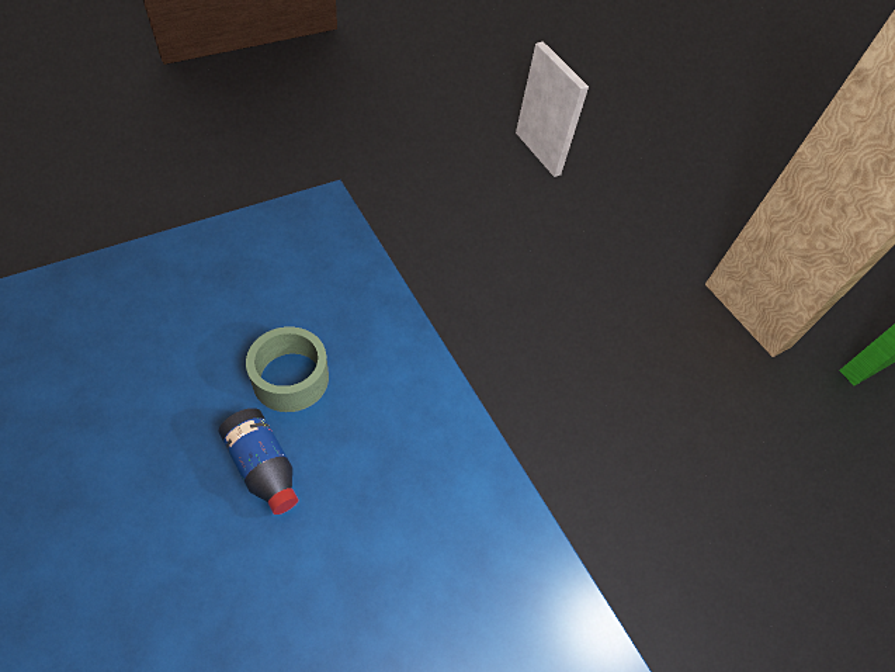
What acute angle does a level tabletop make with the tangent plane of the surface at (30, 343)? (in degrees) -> ~0 degrees
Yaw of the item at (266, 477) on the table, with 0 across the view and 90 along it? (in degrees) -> ~56 degrees
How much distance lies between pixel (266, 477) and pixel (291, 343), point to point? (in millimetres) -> ~192 millimetres
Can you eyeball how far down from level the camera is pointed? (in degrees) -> ~56 degrees
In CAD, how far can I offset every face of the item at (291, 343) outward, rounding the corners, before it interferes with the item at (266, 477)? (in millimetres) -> ~19 millimetres
